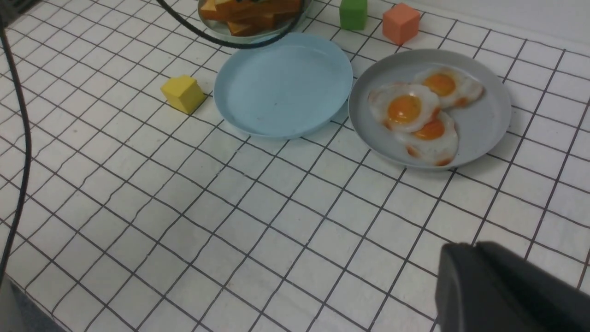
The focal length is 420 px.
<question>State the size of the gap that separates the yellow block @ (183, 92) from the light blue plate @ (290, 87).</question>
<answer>1.7 centimetres</answer>
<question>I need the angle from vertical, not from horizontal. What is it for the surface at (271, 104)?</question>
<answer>90°</answer>
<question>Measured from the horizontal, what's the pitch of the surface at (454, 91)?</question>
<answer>5°</answer>
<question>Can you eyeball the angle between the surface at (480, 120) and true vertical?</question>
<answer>88°</answer>
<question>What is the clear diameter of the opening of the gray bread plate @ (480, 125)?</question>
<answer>17.2 centimetres</answer>
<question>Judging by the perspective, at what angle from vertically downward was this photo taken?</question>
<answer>35°</answer>
